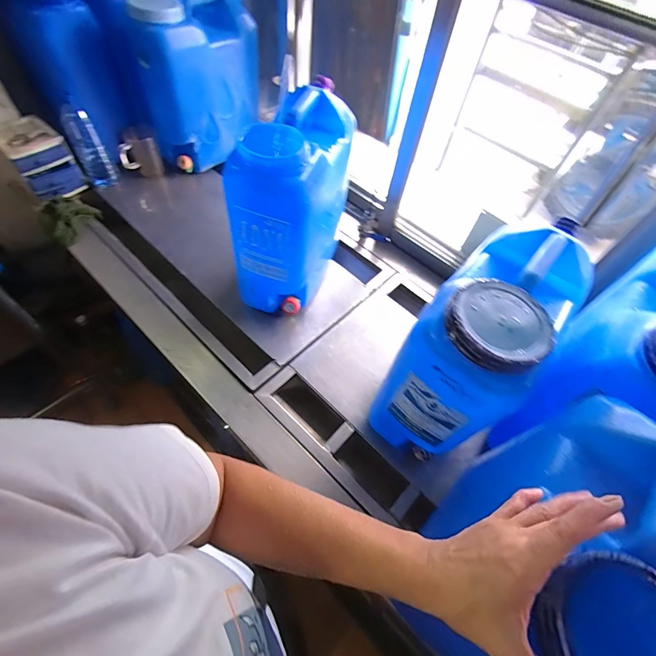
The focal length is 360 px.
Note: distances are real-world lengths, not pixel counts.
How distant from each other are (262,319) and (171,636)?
0.752m

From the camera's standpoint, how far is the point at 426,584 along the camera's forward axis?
0.924ft

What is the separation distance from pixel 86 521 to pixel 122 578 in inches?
1.32

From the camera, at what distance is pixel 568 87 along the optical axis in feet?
4.105

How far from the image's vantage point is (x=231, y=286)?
931 millimetres

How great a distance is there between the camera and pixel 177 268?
98.5 centimetres

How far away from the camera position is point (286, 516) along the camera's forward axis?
31.4 centimetres

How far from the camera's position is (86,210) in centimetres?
103.7

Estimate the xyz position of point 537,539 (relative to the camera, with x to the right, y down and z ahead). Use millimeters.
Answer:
(153, 155, 265)

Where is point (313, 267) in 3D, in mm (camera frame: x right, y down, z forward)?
(-32, -135, 809)

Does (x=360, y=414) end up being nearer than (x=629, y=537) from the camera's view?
No

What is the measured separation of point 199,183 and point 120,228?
11.56 inches

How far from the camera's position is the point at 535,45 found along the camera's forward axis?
1.105 meters

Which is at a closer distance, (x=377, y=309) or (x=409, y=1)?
(x=377, y=309)

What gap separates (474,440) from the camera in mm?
775

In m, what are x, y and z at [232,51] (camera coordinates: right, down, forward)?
(-0.271, -0.787, 1.032)

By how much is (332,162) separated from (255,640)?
0.725m

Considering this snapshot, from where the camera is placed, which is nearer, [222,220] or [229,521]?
[229,521]

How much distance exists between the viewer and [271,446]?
2.473 ft

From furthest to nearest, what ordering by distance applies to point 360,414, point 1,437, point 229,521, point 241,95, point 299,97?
1. point 241,95
2. point 360,414
3. point 299,97
4. point 229,521
5. point 1,437

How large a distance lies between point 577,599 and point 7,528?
0.377 meters

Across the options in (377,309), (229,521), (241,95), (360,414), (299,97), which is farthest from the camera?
(241,95)

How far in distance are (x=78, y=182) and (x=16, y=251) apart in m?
0.358
